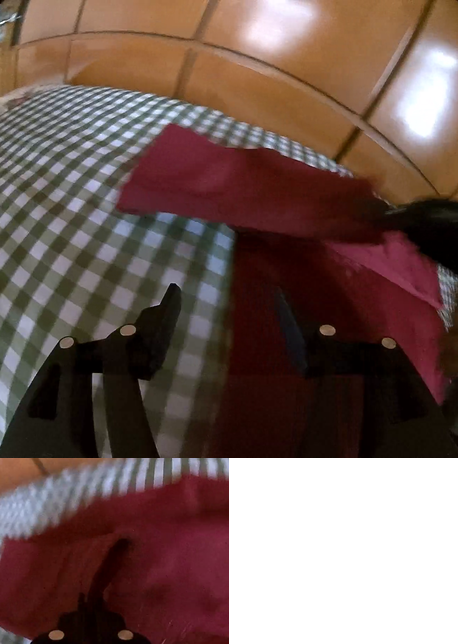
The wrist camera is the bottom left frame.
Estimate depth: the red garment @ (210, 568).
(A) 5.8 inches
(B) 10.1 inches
(A) 5.8 inches
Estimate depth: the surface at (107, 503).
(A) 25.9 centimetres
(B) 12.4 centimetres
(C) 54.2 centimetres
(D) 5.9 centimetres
(A) 25.9 centimetres
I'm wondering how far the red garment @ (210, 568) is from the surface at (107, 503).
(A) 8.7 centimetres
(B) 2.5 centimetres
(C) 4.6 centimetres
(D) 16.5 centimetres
(D) 16.5 centimetres
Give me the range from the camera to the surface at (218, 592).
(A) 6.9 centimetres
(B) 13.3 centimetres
(B) 13.3 centimetres
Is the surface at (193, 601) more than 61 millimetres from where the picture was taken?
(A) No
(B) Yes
(B) Yes
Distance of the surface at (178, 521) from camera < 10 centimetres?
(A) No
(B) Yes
(A) No
